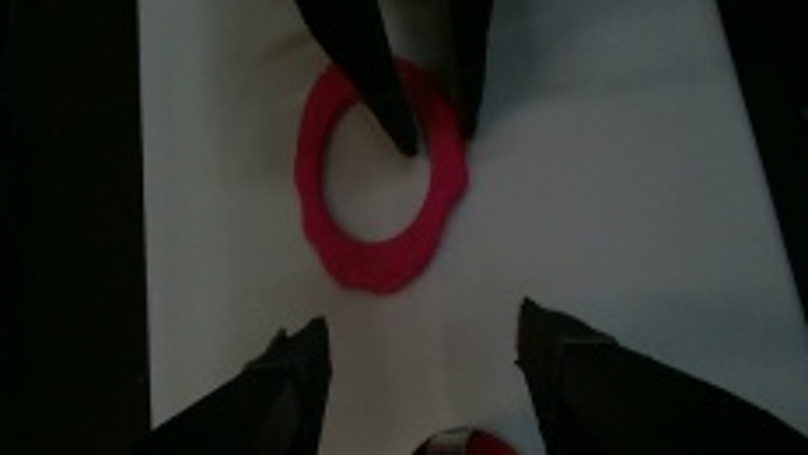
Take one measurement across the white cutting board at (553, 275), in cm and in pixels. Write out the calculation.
Physical size ≈ 25.3 cm
Edges: (150, 324), (783, 248)
Size in the image = √((783 - 150)² + (324 - 248)²) = 638 px
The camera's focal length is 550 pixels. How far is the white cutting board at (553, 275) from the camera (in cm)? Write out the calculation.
Depth = focal length · physical size / size in the image = 550 · 25.3 / 638 = 21.8 cm
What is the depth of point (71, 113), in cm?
28.5
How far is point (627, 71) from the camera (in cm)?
21.1
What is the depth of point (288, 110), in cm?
24.9
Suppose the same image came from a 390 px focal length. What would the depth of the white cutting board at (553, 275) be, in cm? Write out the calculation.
Depth = focal length · physical size / size in the image = 390 · 25.3 / 638 = 15.5 cm
